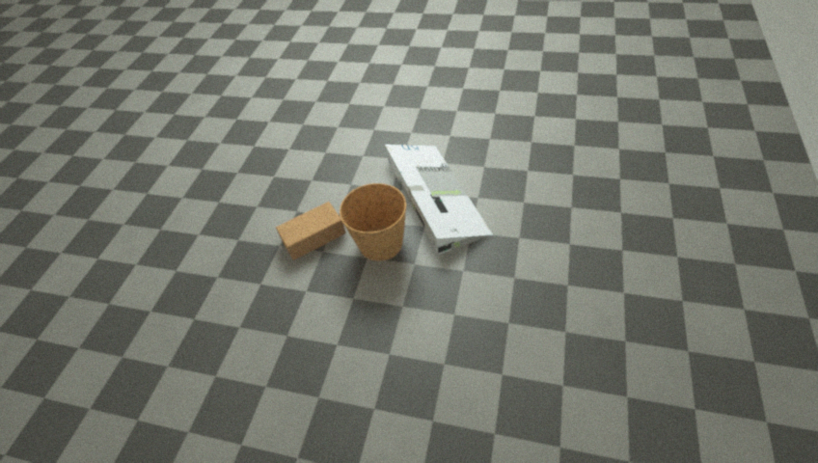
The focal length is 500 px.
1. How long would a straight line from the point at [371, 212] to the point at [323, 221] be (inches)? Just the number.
2
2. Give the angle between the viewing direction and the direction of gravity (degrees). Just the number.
40
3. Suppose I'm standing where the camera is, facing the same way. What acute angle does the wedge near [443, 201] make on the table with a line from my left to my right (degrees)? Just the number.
69
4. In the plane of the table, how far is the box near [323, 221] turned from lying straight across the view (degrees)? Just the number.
31
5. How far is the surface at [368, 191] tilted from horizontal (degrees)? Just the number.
83
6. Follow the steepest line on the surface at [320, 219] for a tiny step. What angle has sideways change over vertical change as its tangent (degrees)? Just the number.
90
